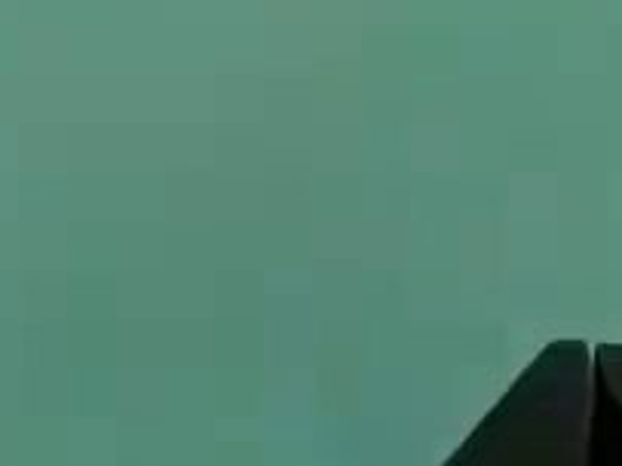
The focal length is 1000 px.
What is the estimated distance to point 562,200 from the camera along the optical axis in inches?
6.50

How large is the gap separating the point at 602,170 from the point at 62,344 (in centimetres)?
9.1

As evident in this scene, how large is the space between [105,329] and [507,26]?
82 mm

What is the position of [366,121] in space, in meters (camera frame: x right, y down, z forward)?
(0.010, -0.018, 0.166)

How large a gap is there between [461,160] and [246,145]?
0.035 m

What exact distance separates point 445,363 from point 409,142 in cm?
3.7

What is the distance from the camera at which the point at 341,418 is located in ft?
0.526

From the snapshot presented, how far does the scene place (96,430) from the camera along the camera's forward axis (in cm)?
15.9

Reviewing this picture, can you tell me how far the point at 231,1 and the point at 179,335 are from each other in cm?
5.4

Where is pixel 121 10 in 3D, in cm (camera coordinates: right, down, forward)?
(-2.9, -3.5, 16.7)

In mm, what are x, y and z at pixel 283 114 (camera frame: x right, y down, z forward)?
(-4, -19, 165)

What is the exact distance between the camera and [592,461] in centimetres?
7.8

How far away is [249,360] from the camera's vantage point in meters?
0.161

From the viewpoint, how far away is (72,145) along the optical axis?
0.538 feet

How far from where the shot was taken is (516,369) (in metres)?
0.162

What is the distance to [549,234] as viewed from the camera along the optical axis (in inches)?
6.47

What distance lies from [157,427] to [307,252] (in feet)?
0.115

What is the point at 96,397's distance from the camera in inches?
6.30
